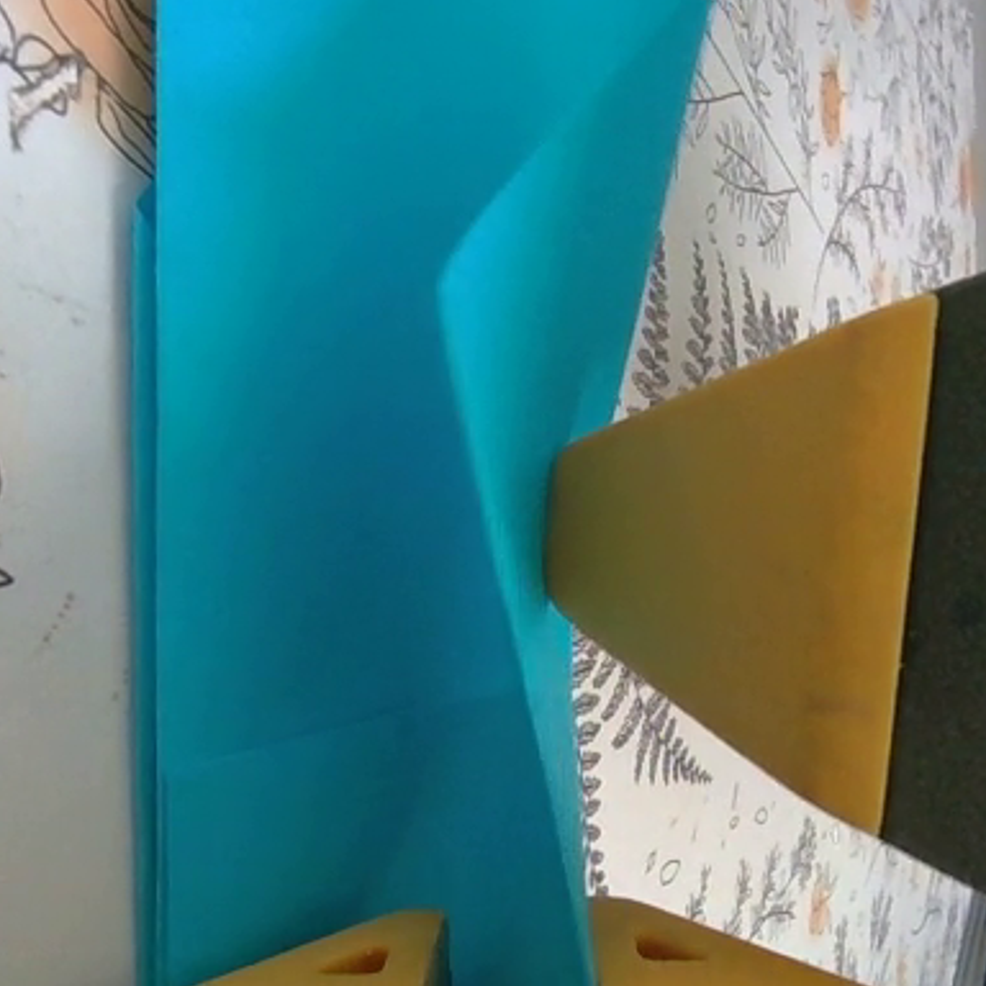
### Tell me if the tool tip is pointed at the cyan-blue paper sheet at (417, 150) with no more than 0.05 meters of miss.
no

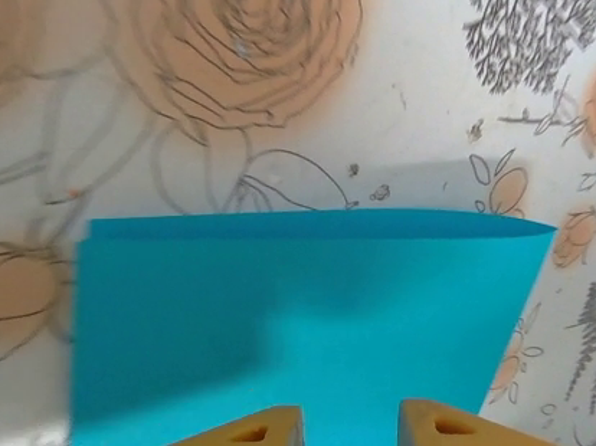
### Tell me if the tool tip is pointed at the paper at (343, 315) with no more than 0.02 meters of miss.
yes

